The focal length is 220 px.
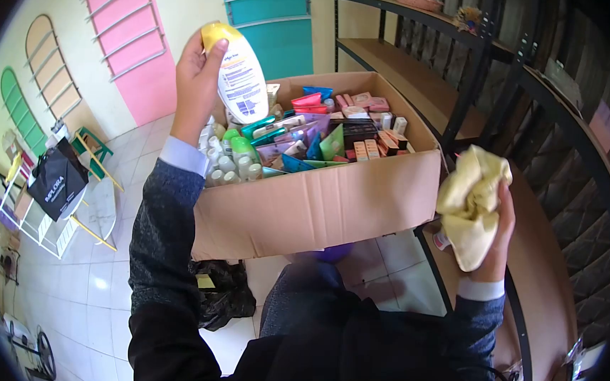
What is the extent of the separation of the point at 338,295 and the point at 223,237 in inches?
15.99

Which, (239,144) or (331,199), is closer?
(331,199)

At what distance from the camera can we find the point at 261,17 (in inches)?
47.84

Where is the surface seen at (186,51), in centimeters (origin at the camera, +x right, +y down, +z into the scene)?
(-13.6, -16.1, 18.8)

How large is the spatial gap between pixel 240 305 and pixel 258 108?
79.2 centimetres

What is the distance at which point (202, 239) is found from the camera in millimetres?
392

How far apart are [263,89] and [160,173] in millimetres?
183

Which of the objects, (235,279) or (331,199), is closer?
(331,199)

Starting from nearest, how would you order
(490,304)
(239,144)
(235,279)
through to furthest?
1. (490,304)
2. (239,144)
3. (235,279)

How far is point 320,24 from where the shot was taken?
1304 millimetres

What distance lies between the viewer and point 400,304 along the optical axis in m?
0.731

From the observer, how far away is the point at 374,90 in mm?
589

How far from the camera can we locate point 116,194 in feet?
3.425

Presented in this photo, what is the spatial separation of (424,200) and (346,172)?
0.185m

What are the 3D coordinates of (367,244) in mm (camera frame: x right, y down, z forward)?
(282, 242, 936)

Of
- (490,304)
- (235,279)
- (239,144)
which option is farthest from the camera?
(235,279)

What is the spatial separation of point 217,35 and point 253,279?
34.61 inches

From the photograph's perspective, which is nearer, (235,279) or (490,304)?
(490,304)

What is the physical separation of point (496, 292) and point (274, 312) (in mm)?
515

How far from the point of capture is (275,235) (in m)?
0.393

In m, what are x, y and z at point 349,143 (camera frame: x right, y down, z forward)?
(0.097, -0.102, 0.463)

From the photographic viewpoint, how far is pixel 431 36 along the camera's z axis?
1.031 metres

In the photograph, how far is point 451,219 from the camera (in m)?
0.237
